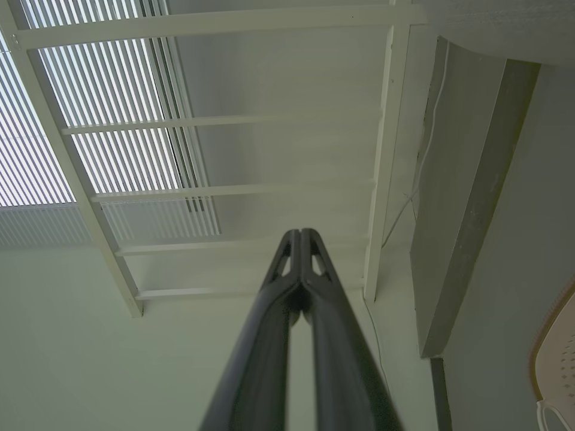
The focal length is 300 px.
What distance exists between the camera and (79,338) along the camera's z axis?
3.442ft

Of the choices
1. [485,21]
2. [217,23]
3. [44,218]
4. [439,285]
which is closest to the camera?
[485,21]

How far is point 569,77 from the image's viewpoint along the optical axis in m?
0.473

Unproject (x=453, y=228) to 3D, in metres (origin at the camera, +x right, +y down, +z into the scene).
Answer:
(0.439, 0.036, 0.766)

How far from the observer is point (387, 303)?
1.053 meters

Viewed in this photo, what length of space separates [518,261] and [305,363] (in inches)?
27.86

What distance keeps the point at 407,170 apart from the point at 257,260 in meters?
0.627

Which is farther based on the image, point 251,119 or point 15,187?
point 15,187

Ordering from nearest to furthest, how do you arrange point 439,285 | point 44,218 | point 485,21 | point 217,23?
point 485,21, point 217,23, point 439,285, point 44,218

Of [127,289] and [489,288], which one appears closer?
[489,288]

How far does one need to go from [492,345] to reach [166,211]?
1.012 meters

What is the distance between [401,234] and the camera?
1086mm

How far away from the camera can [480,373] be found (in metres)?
0.789

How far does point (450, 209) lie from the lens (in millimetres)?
781

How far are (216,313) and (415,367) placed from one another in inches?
28.40

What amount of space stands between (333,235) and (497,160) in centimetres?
61.5

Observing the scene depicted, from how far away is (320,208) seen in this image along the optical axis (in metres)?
1.095

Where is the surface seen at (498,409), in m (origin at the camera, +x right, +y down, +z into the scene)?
(0.537, 0.495, 0.719)

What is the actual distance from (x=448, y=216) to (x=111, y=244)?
98.7 cm

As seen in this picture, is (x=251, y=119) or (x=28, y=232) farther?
(x=28, y=232)

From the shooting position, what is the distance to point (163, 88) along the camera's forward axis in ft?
2.440

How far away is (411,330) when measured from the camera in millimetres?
1033

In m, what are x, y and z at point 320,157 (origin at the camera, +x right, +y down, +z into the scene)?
(0.116, -0.204, 1.020)
